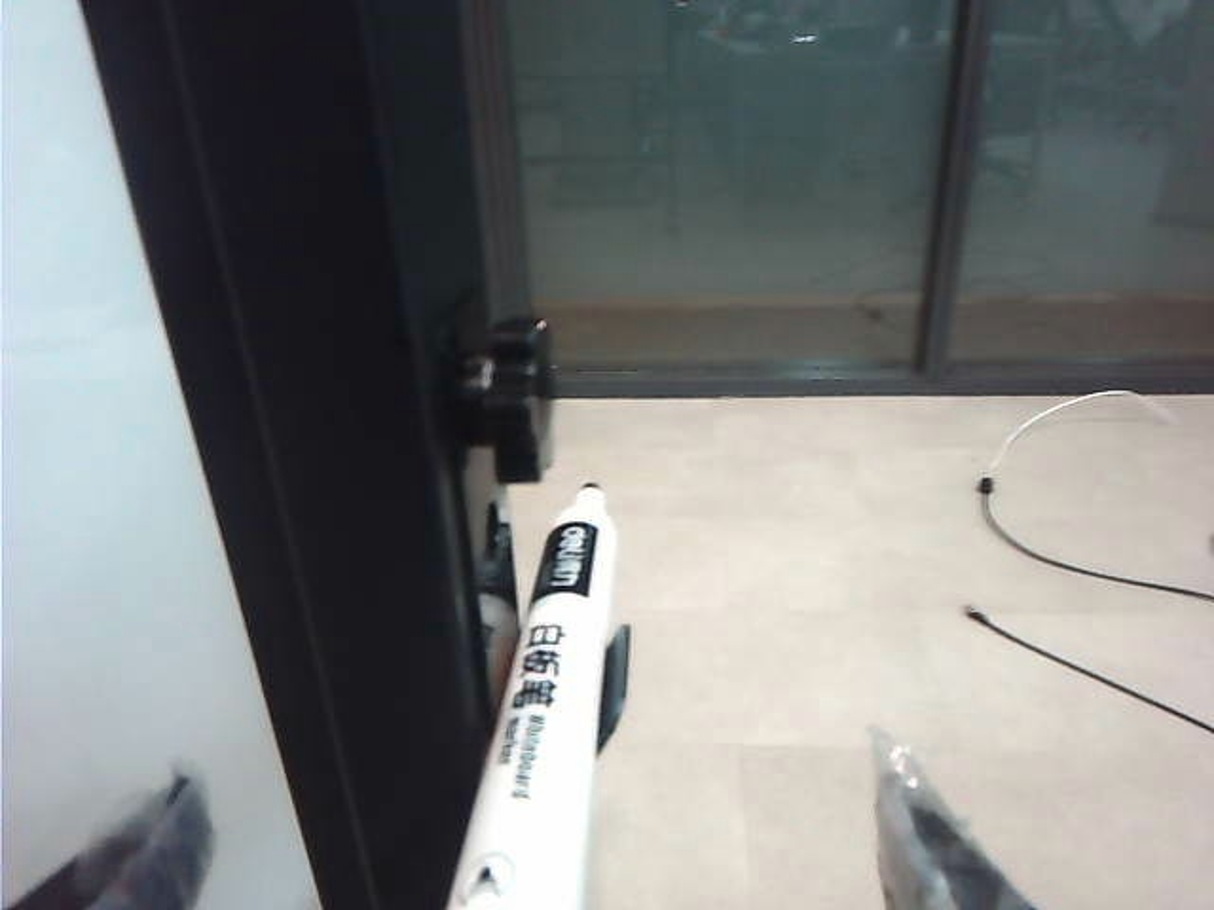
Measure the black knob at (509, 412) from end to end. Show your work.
Real span ≈ 2.1 cm
Opposite edges: (504, 321), (514, 480)
Span in the image = √((514 − 504)² + (480 − 321)²) = 159 px
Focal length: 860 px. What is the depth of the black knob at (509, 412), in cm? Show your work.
Depth = focal length × real span / span in the image = 860 × 2.1 / 159 = 11.4 cm
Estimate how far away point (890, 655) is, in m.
1.359
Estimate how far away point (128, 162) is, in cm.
9.6
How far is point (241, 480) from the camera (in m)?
0.110
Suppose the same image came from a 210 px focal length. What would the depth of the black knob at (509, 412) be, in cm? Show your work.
Depth = focal length × real span / span in the image = 210 × 2.1 / 159 = 2.8 cm
